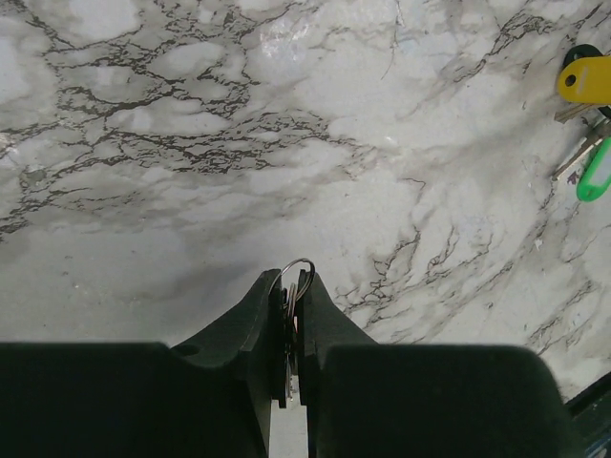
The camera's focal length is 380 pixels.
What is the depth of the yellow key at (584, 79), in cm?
18.6
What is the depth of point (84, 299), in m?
0.146
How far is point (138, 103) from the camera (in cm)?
13.4
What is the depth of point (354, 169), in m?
0.175
